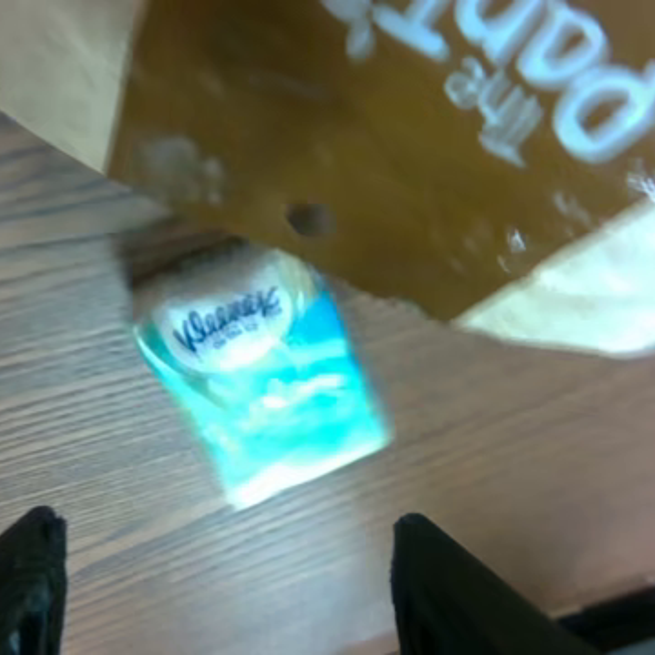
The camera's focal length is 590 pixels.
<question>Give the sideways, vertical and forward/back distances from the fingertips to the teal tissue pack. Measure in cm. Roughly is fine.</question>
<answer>left: 0, then up: 0, then forward: 6</answer>
